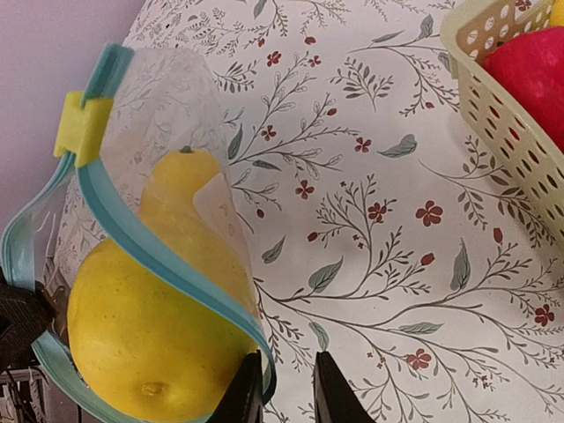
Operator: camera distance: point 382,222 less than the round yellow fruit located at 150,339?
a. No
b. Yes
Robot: a.
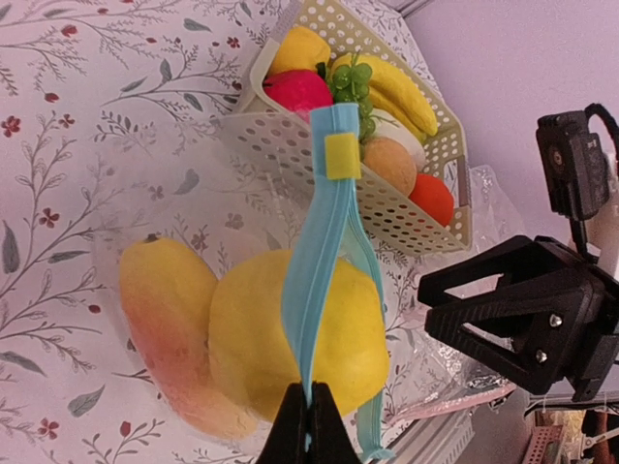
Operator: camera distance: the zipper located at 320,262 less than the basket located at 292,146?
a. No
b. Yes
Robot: b.
